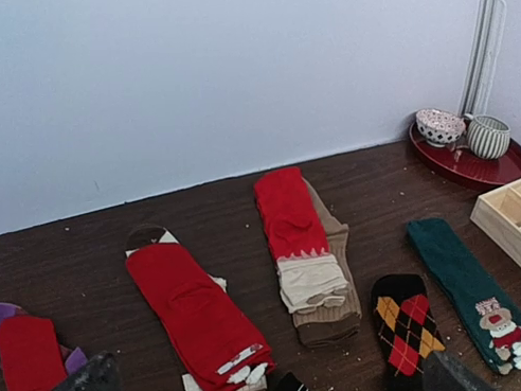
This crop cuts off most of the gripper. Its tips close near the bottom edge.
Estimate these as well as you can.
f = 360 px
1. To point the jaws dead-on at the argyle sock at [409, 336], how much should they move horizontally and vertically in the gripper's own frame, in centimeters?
right by 15.9 and down by 22.2
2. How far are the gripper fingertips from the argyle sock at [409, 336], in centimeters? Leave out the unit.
34.2
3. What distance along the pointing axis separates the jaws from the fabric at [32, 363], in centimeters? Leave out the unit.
13.7
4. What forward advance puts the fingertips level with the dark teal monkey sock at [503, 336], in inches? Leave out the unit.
7.3
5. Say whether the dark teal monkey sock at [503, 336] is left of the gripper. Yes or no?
no
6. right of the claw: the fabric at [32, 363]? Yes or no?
no
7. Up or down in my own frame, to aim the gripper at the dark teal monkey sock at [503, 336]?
down
